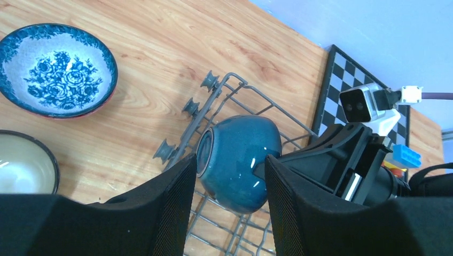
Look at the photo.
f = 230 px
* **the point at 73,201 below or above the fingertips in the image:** Below.
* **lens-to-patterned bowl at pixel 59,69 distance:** 30.3 centimeters.
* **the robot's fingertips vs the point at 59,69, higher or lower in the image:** Lower.
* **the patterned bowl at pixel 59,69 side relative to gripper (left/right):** Left.
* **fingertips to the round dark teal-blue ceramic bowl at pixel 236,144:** 8.9 centimeters.
